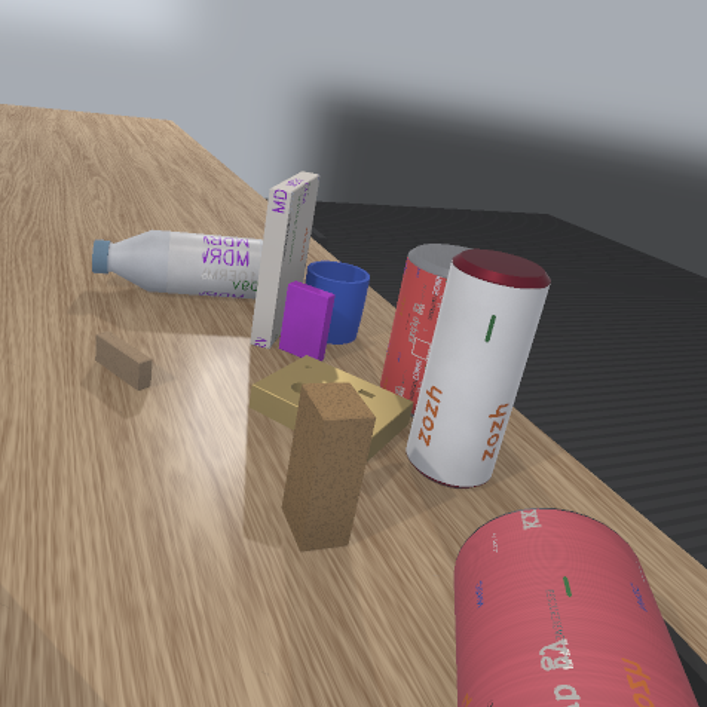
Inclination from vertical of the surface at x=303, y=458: 0°
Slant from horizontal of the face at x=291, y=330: 90°
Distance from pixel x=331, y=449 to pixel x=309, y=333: 207 millimetres
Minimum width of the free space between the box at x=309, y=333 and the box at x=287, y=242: 6 millimetres
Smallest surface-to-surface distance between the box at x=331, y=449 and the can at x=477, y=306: 66 millimetres
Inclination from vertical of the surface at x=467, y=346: 0°
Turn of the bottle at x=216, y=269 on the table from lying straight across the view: 14°
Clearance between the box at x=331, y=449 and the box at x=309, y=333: 162 millimetres
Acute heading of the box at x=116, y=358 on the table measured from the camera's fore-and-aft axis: 58°
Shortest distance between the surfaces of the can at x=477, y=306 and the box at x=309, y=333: 111 millimetres
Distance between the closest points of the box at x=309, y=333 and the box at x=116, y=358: 119 millimetres
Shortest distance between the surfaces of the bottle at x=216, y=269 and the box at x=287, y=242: 7 millimetres
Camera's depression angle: 25°
